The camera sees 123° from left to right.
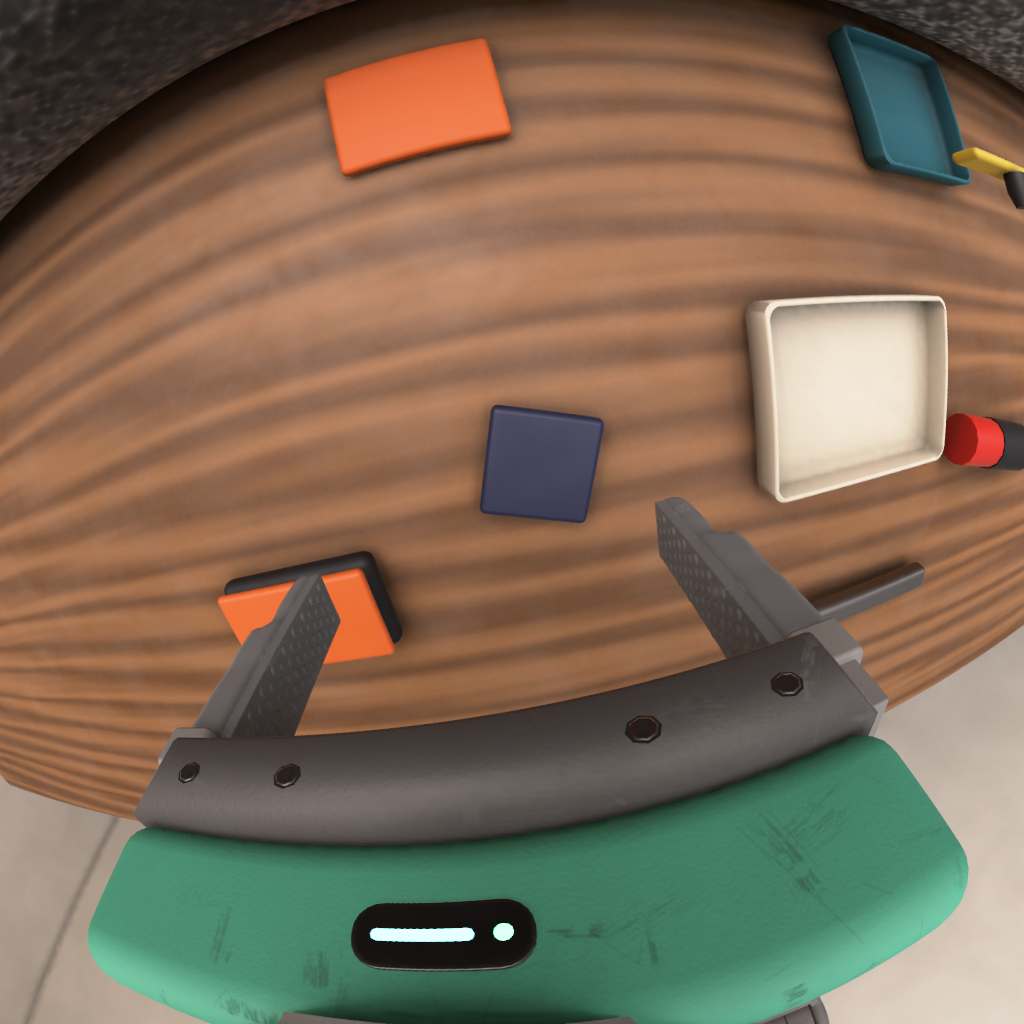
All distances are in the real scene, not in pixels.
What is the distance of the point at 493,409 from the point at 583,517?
0.067m

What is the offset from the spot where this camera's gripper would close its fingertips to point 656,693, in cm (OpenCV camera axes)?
(2.7, 0.7, -9.2)

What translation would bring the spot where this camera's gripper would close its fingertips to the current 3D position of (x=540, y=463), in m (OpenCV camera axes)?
(0.020, -0.039, 0.064)

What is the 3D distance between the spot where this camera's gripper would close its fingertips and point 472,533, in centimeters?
8.5

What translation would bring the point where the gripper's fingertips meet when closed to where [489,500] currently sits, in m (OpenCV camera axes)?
(-0.003, -0.023, 0.069)

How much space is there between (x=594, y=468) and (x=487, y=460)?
4.9cm

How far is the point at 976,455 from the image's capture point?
0.197m

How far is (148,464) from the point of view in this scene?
210 millimetres

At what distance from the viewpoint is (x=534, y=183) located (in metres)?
0.173

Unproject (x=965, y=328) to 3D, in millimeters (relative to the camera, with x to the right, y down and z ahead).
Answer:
(303, -123, 198)

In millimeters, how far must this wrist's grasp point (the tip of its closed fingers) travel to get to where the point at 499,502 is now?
73

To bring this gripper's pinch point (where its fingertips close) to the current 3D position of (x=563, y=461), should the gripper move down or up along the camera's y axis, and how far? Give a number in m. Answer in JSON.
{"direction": "up", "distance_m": 0.040}

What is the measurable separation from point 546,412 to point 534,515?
49mm

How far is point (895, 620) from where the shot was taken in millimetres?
285

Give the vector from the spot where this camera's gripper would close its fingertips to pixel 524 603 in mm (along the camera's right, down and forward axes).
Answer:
(14, 32, 102)

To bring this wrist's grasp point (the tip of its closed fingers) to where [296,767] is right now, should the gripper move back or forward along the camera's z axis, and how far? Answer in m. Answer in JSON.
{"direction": "back", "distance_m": 0.094}

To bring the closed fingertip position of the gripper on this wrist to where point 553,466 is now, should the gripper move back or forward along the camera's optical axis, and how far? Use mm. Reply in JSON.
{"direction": "forward", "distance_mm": 64}

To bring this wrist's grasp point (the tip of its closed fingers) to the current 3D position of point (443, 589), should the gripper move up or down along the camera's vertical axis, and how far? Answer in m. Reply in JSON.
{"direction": "down", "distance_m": 0.023}

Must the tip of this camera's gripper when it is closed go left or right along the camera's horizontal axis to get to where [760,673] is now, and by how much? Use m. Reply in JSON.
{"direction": "right", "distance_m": 0.042}

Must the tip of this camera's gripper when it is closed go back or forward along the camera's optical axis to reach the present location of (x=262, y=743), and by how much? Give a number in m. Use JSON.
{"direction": "back", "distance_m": 0.088}
